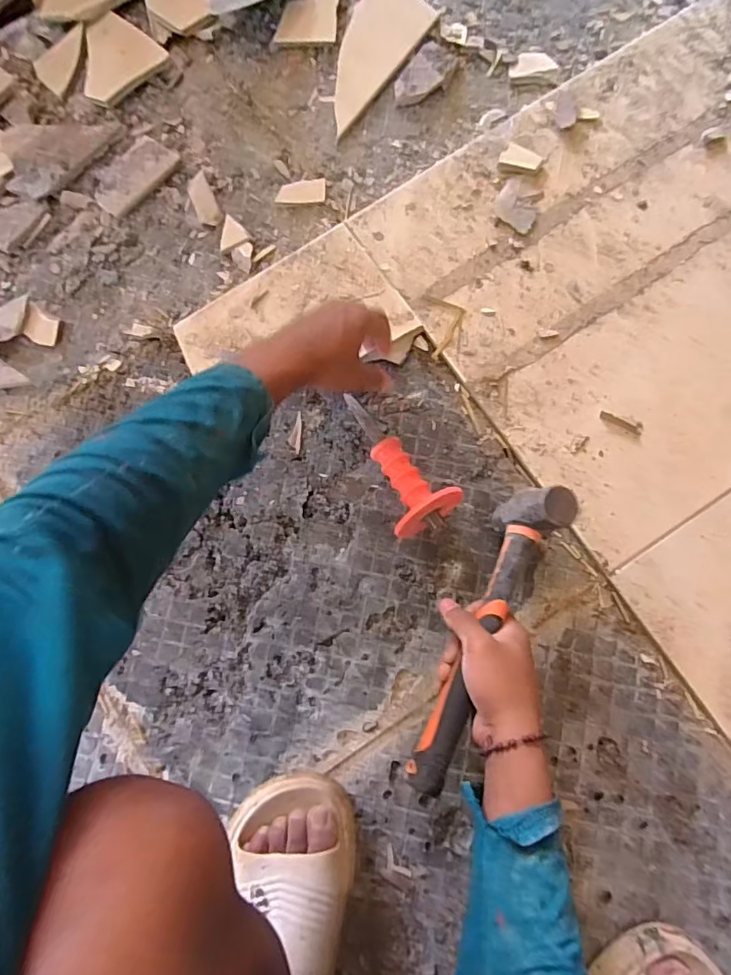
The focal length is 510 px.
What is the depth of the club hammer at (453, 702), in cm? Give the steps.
Opposite edges: (560, 486), (412, 787)
True span across the line of sight ≈ 30.7 cm
Span in the image = sqrt((560 - 412)^2 + (787 - 486)^2) = 335 px
Distance from the camera = focal length * true span / span in the image = 510 * 30.7 / 335 = 46.7 cm
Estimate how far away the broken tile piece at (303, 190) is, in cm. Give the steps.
Opposite edges: (275, 196), (326, 193)
True span across the line of sight ≈ 6.1 cm
Span in the image = sqrt((326 - 275)^2 + (196 - 193)^2) = 51 px
Distance from the camera = focal length * true span / span in the image = 510 * 6.1 / 51 = 61.0 cm
